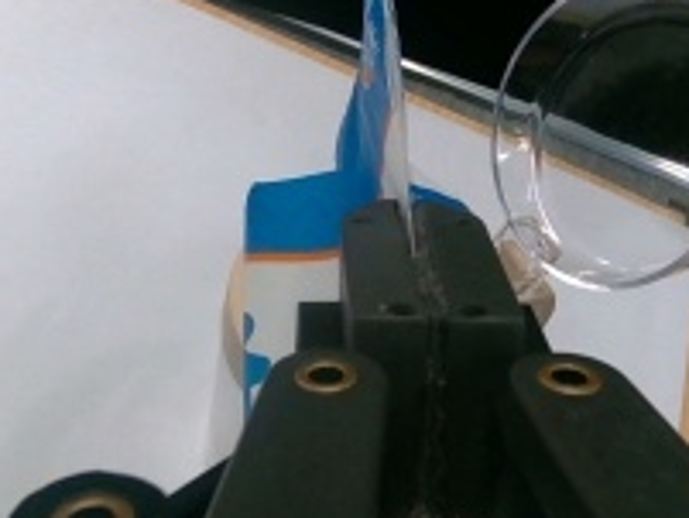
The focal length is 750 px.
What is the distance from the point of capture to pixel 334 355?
0.082m

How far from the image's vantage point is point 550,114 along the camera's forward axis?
0.212m

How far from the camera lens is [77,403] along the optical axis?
270mm

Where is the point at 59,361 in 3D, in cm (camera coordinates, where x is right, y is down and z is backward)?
(-10.7, 3.9, -28.0)

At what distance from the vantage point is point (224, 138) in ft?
1.254

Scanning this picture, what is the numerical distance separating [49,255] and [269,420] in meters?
0.266

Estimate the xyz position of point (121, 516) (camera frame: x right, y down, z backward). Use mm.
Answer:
(-19, 21, -62)

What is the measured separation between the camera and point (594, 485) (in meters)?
0.061

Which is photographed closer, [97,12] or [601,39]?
[601,39]

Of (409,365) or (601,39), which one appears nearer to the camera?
(409,365)

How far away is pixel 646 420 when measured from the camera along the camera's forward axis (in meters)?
0.070

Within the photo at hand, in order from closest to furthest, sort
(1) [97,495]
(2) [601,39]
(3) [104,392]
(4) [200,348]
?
(1) [97,495], (2) [601,39], (3) [104,392], (4) [200,348]

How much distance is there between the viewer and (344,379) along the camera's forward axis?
0.258ft

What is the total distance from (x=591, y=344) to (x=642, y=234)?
0.516ft

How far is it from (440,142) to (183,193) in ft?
0.496

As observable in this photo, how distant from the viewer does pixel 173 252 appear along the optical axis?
326 mm

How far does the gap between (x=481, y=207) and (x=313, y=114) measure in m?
0.105

